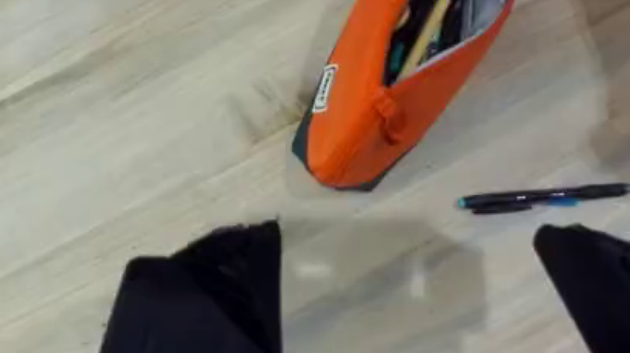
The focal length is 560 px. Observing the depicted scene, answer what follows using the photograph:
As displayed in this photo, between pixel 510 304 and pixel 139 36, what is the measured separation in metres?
0.382

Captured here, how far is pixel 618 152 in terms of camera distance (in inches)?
18.66

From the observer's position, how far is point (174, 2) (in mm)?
484

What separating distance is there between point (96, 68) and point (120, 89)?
29mm

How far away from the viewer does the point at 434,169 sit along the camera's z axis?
0.469 meters

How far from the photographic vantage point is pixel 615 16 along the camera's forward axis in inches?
19.29

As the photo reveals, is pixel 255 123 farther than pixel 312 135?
Yes

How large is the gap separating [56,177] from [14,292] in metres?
0.101

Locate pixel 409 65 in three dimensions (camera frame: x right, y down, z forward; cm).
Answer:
(7.3, -8.6, 44.2)

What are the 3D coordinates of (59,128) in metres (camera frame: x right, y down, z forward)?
(-0.218, -0.041, 0.467)

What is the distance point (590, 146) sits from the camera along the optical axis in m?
0.474

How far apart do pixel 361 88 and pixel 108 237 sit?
24.0 centimetres

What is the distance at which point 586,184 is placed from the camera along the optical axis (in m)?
0.470

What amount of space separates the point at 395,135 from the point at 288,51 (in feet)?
0.441

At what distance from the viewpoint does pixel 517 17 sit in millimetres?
488

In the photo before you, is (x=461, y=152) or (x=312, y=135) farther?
(x=461, y=152)

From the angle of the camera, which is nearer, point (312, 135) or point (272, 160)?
point (312, 135)

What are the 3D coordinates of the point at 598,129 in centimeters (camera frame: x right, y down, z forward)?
(23.2, -3.8, 47.6)

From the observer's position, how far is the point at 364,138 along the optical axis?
0.393 metres

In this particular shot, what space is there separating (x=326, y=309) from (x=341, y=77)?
0.184 m

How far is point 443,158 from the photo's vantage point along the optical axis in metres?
0.470
